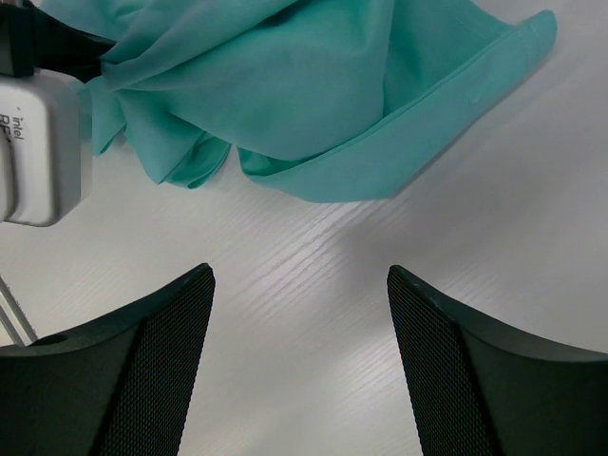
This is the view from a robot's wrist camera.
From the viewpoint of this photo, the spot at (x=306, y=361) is 273mm away.
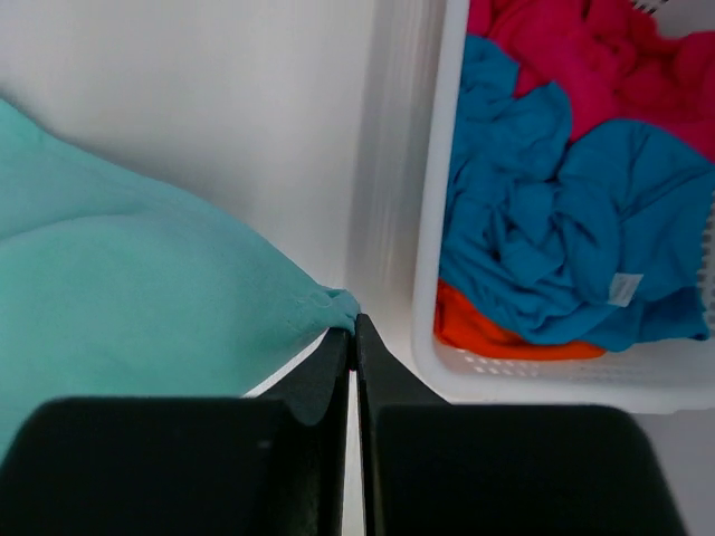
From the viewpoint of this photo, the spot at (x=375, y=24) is 350mm away.
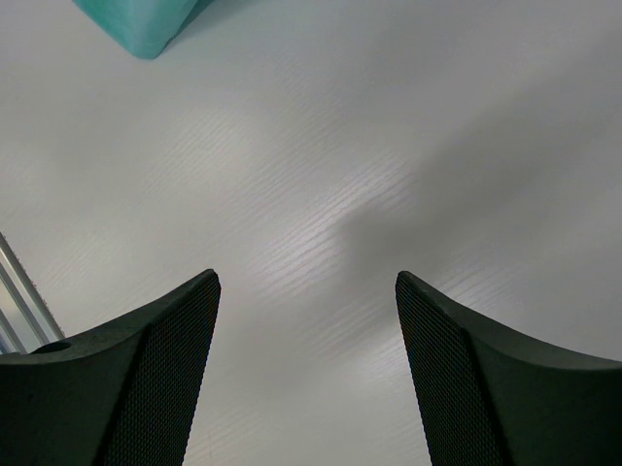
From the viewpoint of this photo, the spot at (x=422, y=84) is 229mm away.
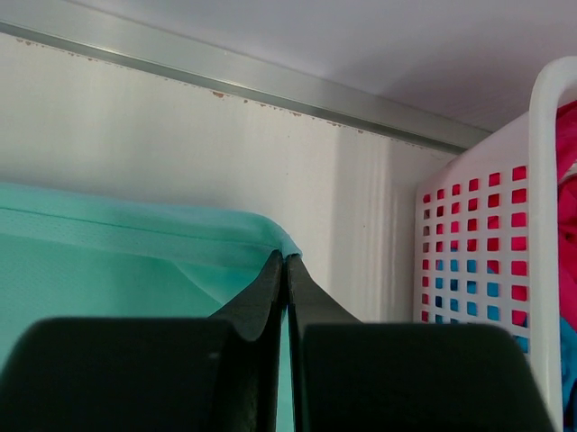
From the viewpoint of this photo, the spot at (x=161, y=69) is 186mm away.
